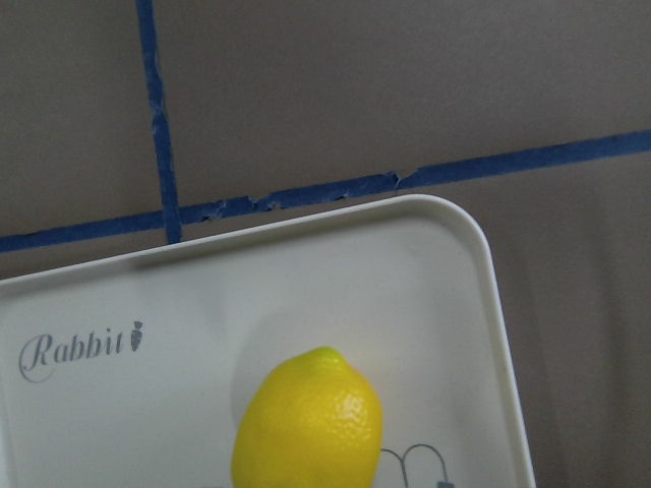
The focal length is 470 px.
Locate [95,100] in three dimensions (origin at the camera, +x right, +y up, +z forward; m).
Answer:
(-0.137, 0.084, 0.278)

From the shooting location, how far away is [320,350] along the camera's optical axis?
0.216 metres

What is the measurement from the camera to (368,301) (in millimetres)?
243

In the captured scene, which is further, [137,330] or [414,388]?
[137,330]

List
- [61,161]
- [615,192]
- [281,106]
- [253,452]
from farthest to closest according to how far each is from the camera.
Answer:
[61,161] → [281,106] → [615,192] → [253,452]

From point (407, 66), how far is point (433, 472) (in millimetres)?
206

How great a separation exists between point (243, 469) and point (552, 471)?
147mm

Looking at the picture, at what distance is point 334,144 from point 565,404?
6.77 inches

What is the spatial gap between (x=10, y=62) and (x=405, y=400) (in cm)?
30.8

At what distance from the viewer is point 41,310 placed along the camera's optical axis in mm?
281

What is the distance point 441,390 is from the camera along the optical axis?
0.770 feet

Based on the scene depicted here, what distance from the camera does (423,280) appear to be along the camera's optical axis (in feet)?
0.778

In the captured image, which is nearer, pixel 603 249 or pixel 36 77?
pixel 603 249

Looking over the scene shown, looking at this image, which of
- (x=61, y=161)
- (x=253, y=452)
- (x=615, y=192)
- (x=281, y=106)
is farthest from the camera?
(x=61, y=161)

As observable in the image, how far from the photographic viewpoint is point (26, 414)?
0.925 ft

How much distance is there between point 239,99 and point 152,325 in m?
0.137

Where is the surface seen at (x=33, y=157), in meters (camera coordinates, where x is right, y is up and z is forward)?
(-0.179, 0.052, 0.286)

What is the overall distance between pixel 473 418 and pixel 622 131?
0.155m

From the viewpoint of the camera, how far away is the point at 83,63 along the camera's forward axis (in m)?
0.280

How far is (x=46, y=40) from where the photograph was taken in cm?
28.5

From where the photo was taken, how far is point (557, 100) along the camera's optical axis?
8.96 inches

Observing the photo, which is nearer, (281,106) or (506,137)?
(506,137)

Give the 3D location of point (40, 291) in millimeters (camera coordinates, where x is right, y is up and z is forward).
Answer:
(-171, -29, 280)
